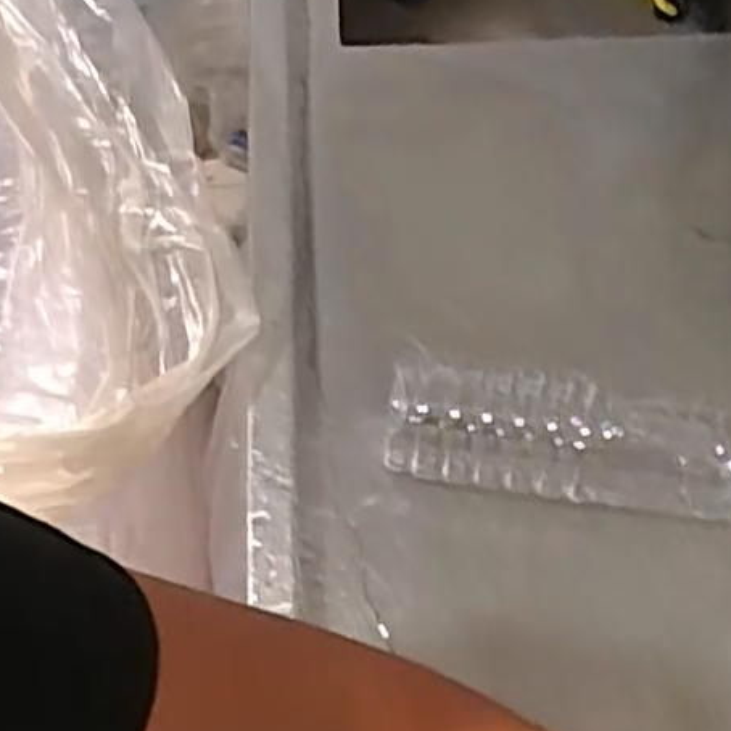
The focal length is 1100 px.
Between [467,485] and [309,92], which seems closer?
[467,485]

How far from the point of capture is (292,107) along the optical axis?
0.684 meters

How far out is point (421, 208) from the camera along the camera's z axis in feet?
2.406

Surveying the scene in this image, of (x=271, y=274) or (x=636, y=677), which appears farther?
(x=271, y=274)

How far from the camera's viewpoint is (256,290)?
1.912 ft

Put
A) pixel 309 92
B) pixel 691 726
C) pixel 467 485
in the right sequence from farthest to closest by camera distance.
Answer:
pixel 309 92, pixel 467 485, pixel 691 726

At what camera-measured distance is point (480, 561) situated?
0.557m

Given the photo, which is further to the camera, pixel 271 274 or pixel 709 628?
pixel 271 274

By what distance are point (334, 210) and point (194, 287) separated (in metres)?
0.171

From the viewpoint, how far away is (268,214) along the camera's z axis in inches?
23.59

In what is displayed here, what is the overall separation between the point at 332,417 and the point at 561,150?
267mm

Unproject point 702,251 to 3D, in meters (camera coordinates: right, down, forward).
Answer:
(0.187, -0.063, 0.622)

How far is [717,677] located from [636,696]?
3.6 cm

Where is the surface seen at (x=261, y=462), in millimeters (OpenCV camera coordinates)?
(-53, 49, 554)

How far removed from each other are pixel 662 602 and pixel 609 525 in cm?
4.4

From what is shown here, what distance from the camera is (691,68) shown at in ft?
2.333

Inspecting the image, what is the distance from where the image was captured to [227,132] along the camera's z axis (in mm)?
1677

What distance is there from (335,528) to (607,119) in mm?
355

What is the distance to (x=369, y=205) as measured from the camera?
730mm

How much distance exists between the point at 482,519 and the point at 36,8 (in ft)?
1.209

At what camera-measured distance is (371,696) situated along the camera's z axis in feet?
1.099

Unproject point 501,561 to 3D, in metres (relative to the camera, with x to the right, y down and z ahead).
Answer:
(0.068, 0.098, 0.554)

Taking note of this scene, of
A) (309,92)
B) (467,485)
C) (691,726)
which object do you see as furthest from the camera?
(309,92)
